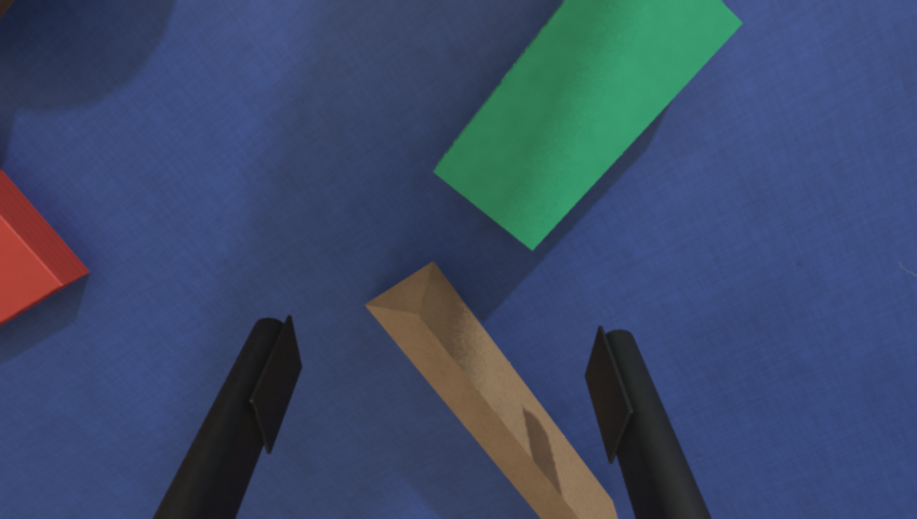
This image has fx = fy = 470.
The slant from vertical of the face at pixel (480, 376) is 0 degrees.
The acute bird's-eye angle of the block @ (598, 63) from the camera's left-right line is 52 degrees.
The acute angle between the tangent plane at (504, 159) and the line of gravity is 90 degrees.
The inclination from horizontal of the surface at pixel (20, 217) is 90 degrees.
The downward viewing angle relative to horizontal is 69 degrees.
